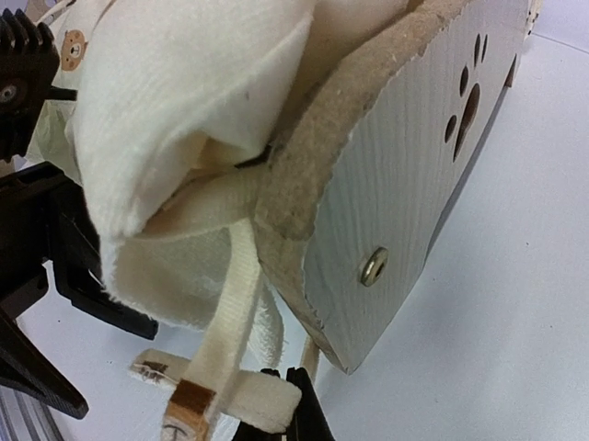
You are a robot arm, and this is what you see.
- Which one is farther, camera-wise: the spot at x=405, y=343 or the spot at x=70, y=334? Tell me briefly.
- That would be the spot at x=70, y=334.
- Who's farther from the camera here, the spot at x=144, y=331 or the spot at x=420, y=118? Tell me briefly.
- Probably the spot at x=144, y=331.
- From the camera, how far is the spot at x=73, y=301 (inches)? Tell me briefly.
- Its depth is about 5.7 in.
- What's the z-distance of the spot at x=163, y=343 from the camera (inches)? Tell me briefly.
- Estimated at 7.7 in.
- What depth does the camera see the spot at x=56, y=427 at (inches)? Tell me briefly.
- About 6.6 in from the camera.
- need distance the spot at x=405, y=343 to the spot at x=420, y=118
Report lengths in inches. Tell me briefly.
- Estimated: 5.2 in.
